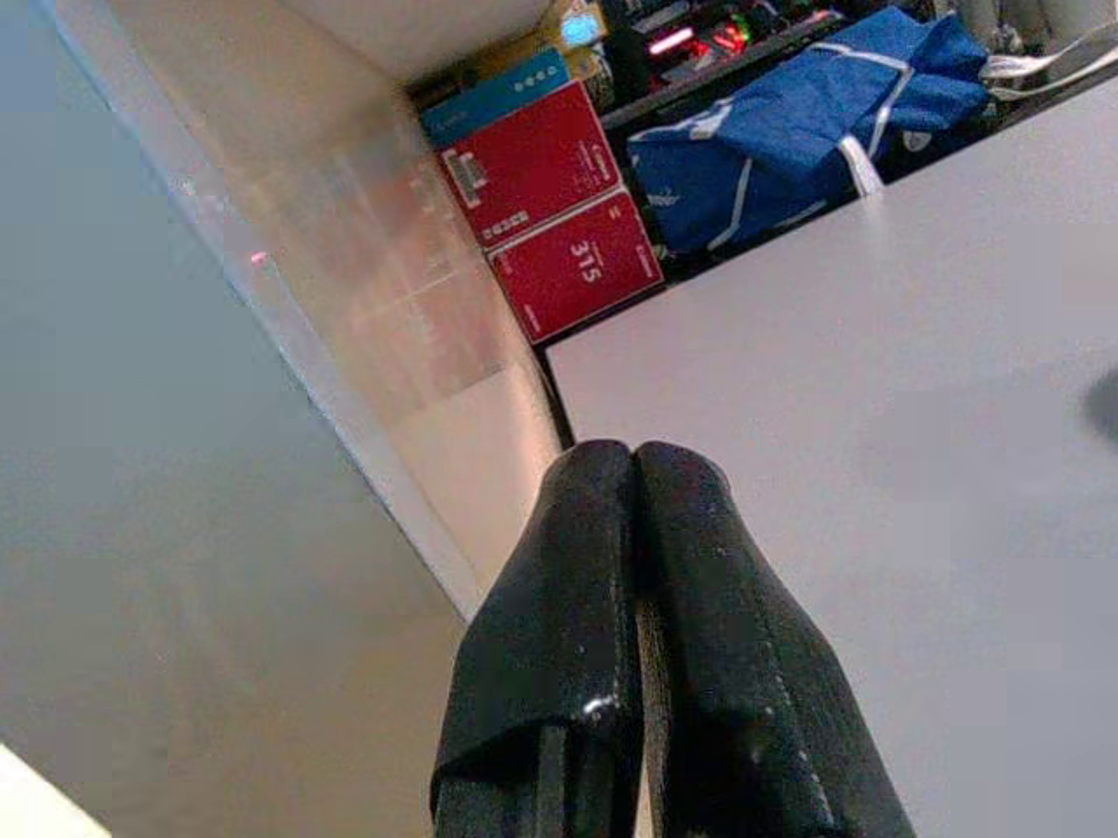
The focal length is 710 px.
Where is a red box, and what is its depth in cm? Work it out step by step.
Pixel: (542, 161)
Endpoints: (507, 118), (555, 215)
Apparent size = sqrt((555 - 507)^2 + (215 - 118)^2) = 108 px
Physical size ≈ 9.8 cm
Depth = focal length * physical size / apparent size = 710 * 9.8 / 108 = 64.4 cm
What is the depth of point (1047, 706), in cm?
21.2
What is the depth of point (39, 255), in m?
0.09
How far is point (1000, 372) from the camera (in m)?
0.36
